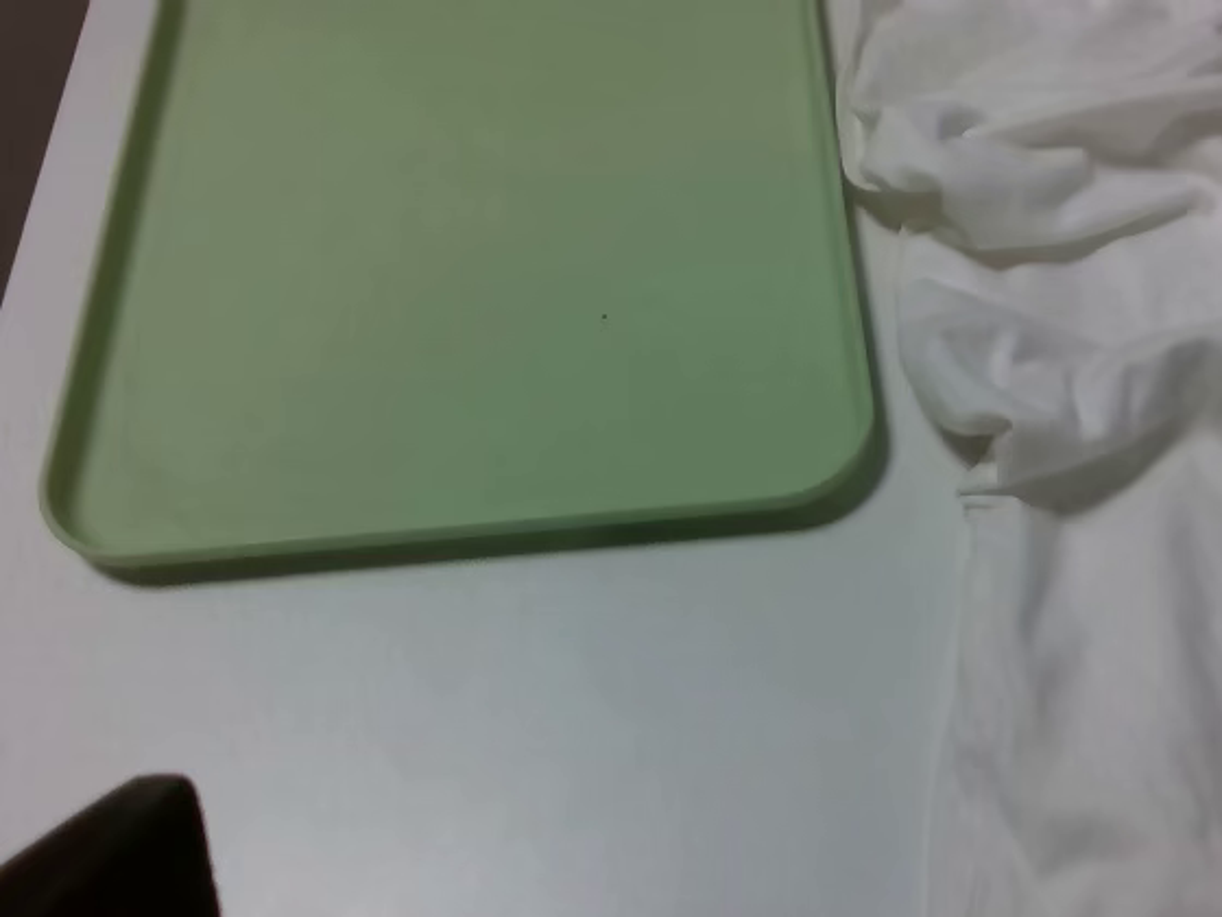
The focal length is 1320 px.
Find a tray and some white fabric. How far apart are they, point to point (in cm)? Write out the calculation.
Tray: pixel (459, 271), depth ≈ 47.0 cm
White fabric: pixel (1142, 191), depth ≈ 45.9 cm
Offset across the image ≈ 23.8 cm
Depth offset = 47.0 − 45.9 = 1.1 cm
Total distance = √(offset across the image² + depth offset²) = √(23.8² + 1.1²) = 23.8 cm
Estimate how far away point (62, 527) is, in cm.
42.1
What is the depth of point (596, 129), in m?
0.50
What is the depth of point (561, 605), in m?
0.40
